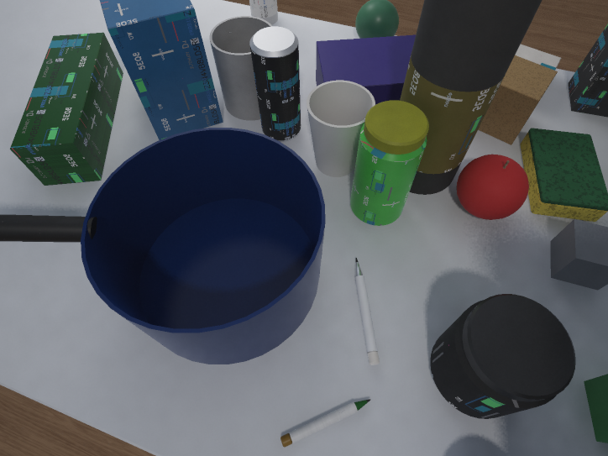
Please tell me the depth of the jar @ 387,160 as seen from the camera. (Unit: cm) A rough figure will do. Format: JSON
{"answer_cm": 35}
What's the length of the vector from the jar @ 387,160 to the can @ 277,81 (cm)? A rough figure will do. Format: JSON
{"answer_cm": 17}
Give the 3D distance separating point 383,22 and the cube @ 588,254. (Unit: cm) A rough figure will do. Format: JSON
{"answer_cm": 42}
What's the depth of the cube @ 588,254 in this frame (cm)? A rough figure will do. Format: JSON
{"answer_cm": 38}
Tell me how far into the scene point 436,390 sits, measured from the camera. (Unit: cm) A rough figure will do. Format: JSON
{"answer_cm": 36}
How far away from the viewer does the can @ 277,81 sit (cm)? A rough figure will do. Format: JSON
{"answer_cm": 44}
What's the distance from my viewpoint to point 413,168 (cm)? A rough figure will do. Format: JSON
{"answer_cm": 37}
